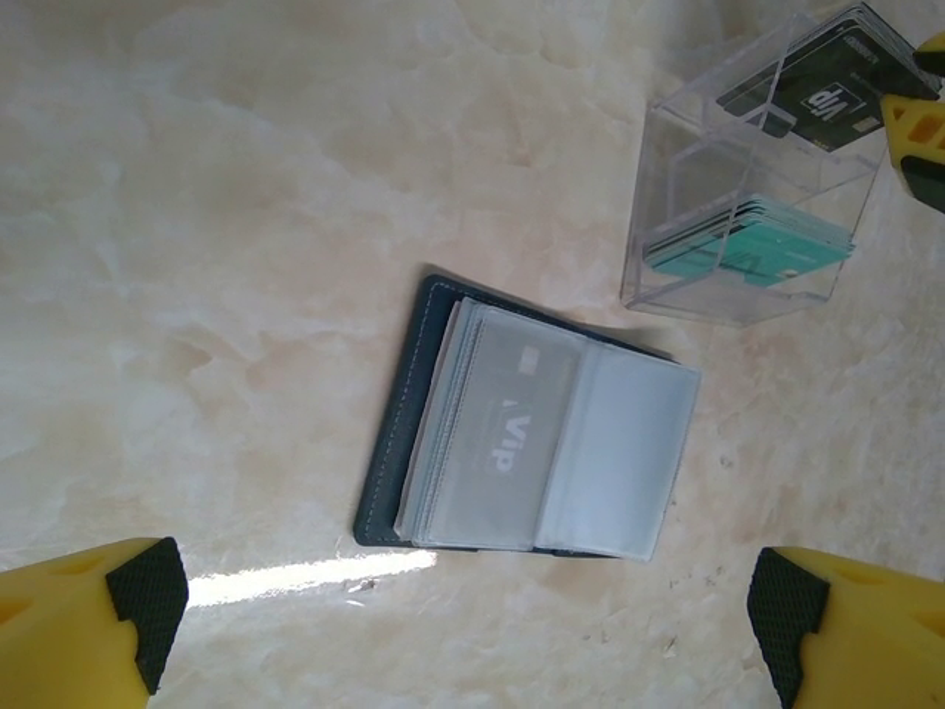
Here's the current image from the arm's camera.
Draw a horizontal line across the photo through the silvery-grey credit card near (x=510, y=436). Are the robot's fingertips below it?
yes
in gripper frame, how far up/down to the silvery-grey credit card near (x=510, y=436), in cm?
down: 6.0 centimetres
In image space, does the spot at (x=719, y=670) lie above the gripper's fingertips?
no
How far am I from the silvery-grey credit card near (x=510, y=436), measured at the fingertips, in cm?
14.4 centimetres
